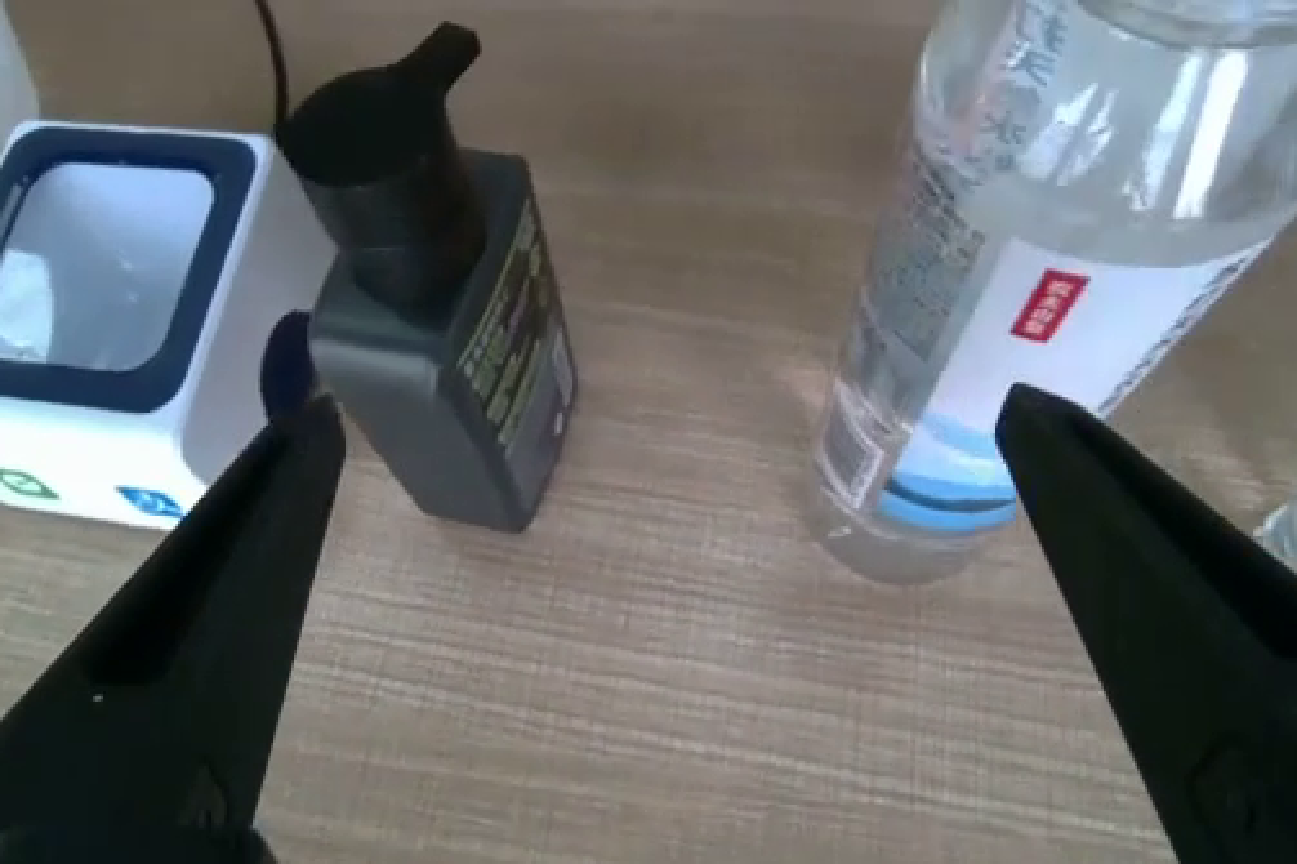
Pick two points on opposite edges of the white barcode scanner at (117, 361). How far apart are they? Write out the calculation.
True size ≈ 12.9 cm
Edges: (50, 512), (218, 135)
Apparent size = sqrt((218 - 50)^2 + (512 - 135)^2) = 413 px
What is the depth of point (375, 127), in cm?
15.5
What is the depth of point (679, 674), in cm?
23.9
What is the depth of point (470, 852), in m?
0.224
